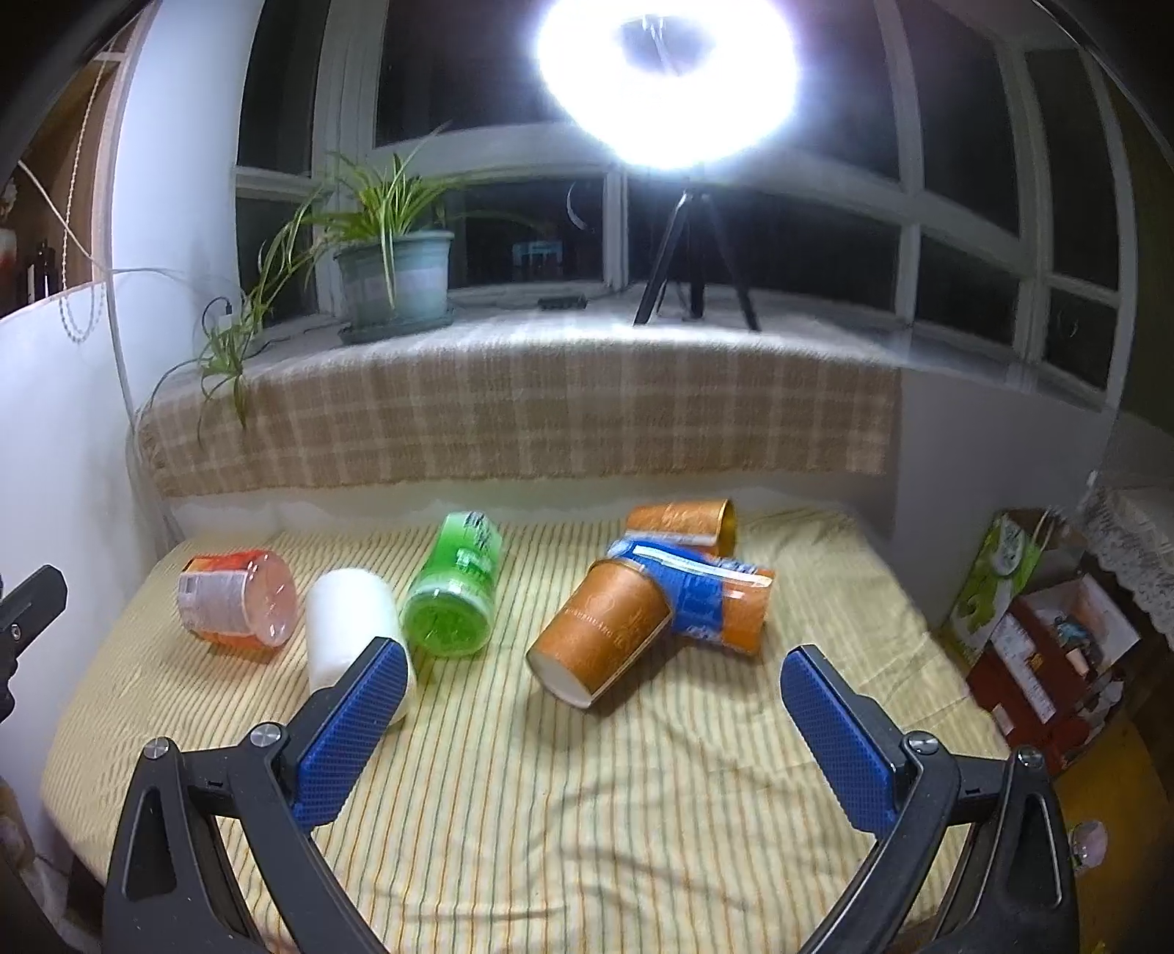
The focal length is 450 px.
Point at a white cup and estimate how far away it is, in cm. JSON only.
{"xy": [352, 610], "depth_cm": 25.9}
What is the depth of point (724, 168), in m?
0.863
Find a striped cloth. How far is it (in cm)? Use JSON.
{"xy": [674, 816], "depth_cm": 20.7}
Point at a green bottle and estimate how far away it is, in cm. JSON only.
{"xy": [446, 617], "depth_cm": 29.4}
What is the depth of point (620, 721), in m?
0.266
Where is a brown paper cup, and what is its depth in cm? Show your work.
Pixel: (617, 610)
Edge pixels: (544, 686), (649, 575)
Size in pixels = sqrt((649 - 544)^2 + (686 - 575)^2) = 153 px
Actual size ≈ 10.0 cm
Depth = focal length * actual size / size in pixels = 450 * 10.0 / 153 = 29.4 cm
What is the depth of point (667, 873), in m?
0.176
